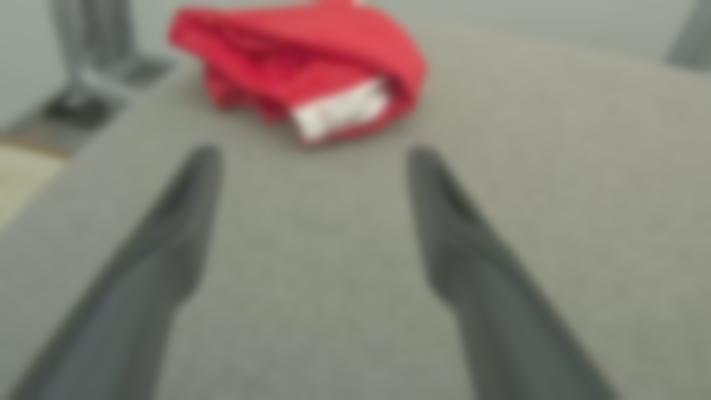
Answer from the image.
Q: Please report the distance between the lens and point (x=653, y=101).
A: About 39.1 centimeters
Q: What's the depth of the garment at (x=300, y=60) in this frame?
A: About 29.3 centimeters
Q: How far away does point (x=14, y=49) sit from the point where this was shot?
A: About 63.8 centimeters
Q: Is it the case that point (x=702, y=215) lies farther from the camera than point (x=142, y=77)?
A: No
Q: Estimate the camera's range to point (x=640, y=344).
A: About 23.1 centimeters
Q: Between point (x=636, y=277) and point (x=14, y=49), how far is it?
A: About 81.5 centimeters
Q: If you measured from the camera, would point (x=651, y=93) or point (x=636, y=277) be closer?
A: Point (x=636, y=277)
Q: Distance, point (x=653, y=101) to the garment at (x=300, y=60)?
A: About 29.0 centimeters
